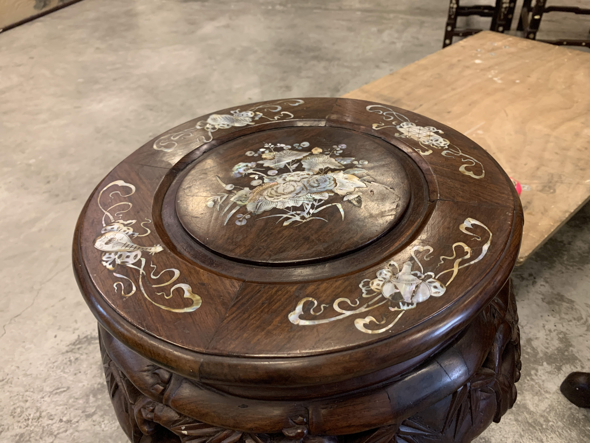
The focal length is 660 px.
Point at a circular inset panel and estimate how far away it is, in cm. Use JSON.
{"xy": [293, 194], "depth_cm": 55.0}
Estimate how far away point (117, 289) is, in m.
0.474
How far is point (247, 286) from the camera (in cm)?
47.0
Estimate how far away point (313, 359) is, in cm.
41.9
